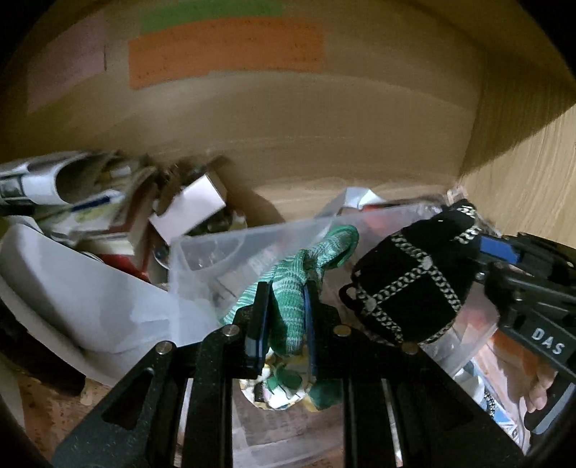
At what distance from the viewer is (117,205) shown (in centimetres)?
13.1

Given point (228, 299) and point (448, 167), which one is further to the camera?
point (448, 167)

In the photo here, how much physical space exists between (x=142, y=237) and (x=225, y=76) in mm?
179

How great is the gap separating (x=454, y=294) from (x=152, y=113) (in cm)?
30.7

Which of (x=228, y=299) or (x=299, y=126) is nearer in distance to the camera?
(x=228, y=299)

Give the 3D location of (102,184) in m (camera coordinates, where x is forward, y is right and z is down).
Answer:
(0.141, -0.164, -0.044)

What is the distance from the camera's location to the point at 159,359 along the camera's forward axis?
63 millimetres

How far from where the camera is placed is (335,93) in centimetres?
21.4

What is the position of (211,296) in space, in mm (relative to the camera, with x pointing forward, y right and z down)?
(201, -74, 60)

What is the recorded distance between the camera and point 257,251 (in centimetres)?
18.8

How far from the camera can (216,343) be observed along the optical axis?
7.4 centimetres

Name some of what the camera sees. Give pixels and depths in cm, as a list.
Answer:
- green sock (291, 284): 11.2 cm

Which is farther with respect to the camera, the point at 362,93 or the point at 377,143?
the point at 377,143

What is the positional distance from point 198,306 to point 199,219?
7.9 centimetres

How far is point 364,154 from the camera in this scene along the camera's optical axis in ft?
0.910

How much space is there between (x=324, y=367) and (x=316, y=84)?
0.253 metres

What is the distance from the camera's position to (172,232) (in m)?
0.189

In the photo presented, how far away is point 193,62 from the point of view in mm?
156
